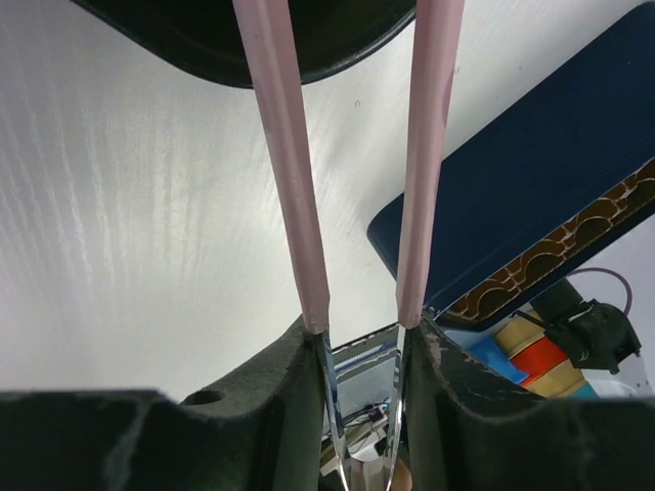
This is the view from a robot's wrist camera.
(1) How far is the spot at column 185, row 93 from where the picture was taken (centimetres)? Digits only.
Solution: 12.0
(2) I want the one farther from the camera, the spot at column 331, row 187 or the spot at column 326, row 256.
Solution: spot at column 326, row 256
(3) Estimate the camera's range to the spot at column 40, row 162. (in centimetres) Digits only.
Solution: 11.7
(4) The spot at column 265, row 168 closer than the spot at column 46, row 64? Return a boolean.
Solution: False
